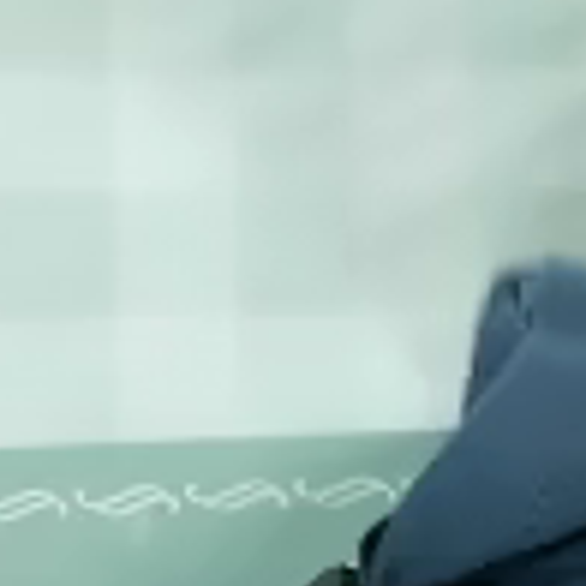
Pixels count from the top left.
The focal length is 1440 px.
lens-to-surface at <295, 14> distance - 47 centimeters
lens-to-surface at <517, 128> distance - 47 centimeters
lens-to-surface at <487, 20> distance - 47 centimeters
